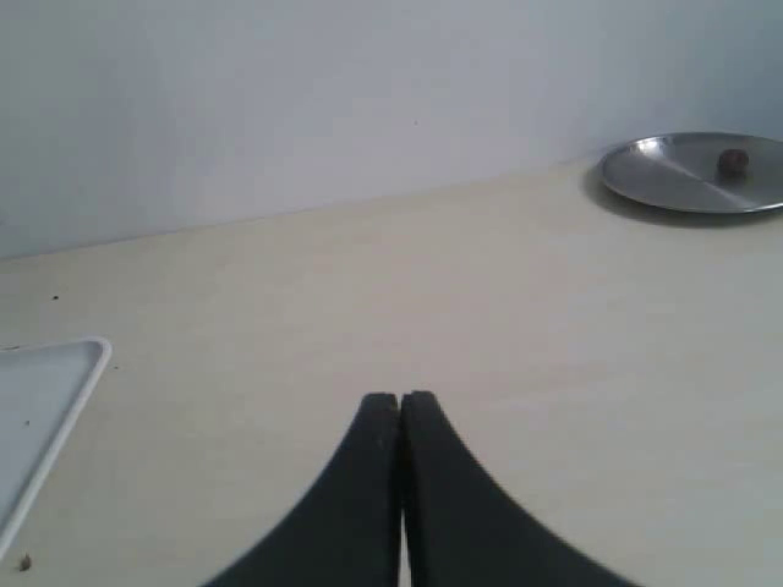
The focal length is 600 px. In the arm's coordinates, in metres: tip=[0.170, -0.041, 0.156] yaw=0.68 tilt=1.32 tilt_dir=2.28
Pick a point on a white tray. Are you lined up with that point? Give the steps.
White tray: at (47, 382)
Spot straight below the gripper: below the image
Error right in the image ~ -0.276 m
Error up in the image ~ 0.245 m
Image right, in the arm's axes = (cos(yaw), sin(yaw)) = (cos(0.68), sin(0.68)) = (0.778, 0.629)
Image up, in the arm's axes = (-sin(yaw), cos(yaw)) = (-0.629, 0.778)
Move = error right * image right + error up * image up = -0.276 * (0.778, 0.629) + 0.245 * (-0.629, 0.778) = (-0.369, 0.017) m
New position = tip + move = (0.170, -0.041) + (-0.369, 0.017) = (-0.199, -0.024) m
Distance to move = sqrt((-0.369)**2 + 0.017**2) = 0.369 m
Lined up (within 0.02 m)? 0.369 >= 0.02, so no
